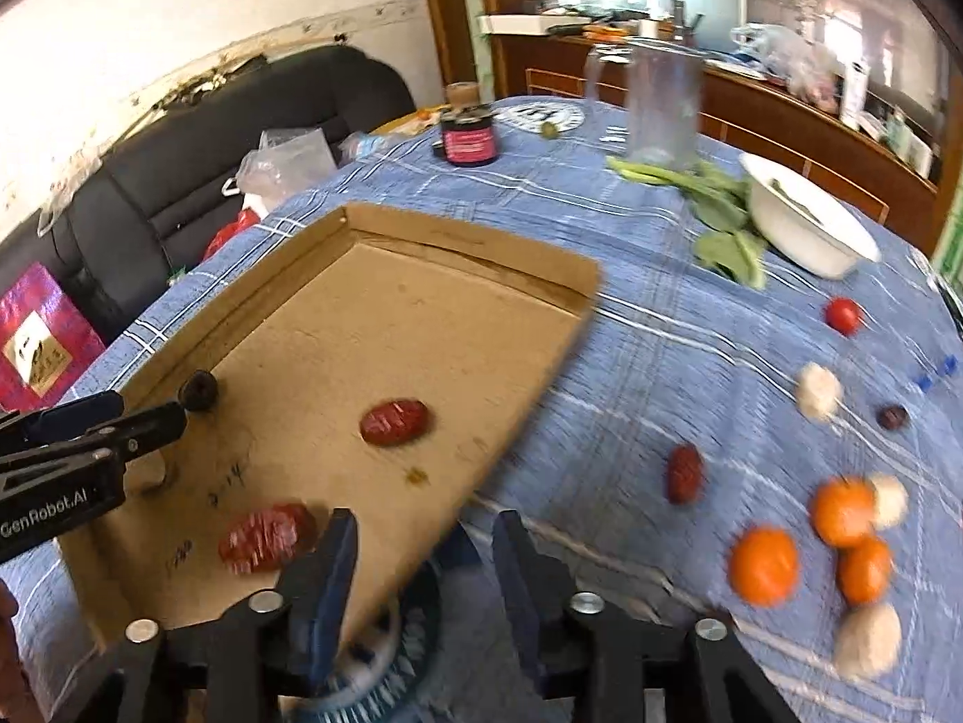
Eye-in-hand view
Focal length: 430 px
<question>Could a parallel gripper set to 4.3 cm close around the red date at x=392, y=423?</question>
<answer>Yes.</answer>
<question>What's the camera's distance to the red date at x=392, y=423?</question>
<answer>The depth is 19.3 cm.</answer>
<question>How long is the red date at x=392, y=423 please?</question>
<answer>It measures roughly 3.4 cm.</answer>
